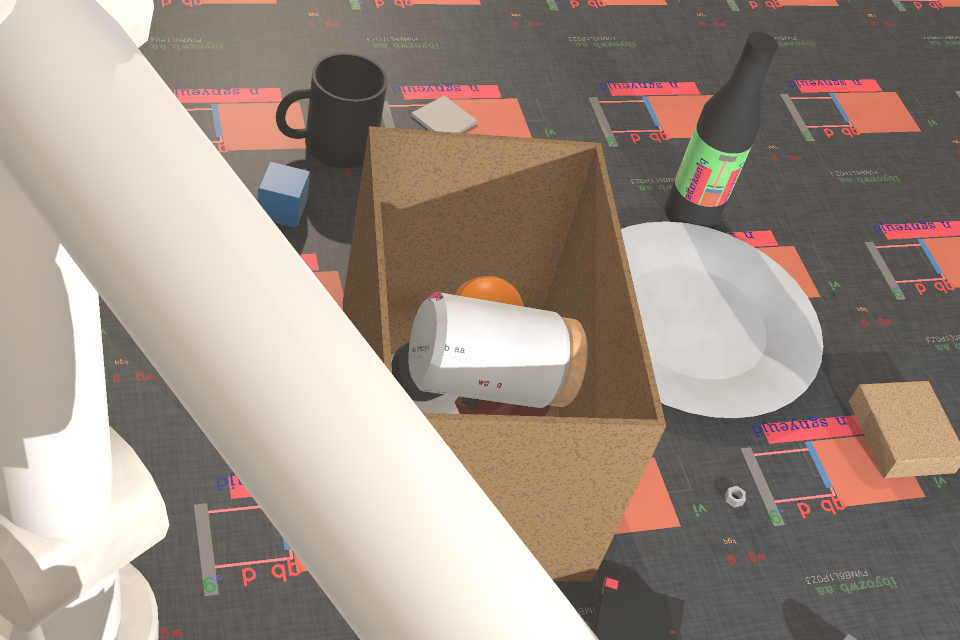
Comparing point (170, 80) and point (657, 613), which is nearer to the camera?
point (657, 613)

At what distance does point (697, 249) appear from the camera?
1.376 metres

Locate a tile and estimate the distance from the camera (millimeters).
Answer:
[444, 116], 1452 millimeters

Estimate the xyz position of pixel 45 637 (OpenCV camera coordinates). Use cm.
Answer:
(-29.8, 21.8, 90.3)

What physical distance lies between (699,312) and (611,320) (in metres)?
0.288

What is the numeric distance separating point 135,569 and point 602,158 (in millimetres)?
504

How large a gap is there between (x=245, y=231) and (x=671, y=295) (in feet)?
2.824

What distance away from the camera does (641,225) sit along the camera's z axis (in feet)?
4.520

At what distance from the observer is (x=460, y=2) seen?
160.5 cm

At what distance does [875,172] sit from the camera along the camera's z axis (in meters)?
1.532

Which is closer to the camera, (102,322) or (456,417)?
(456,417)

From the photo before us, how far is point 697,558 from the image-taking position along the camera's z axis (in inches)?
44.67

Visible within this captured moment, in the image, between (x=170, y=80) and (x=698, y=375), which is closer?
(x=698, y=375)

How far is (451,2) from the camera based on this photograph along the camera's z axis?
1.602m

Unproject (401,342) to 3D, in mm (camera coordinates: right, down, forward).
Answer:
(-73, 21, 1230)

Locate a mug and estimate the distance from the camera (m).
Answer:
(336, 116), 1.325 m

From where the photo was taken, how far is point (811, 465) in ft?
4.020

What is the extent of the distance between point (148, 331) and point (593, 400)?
627 mm

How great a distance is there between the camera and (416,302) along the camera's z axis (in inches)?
49.53
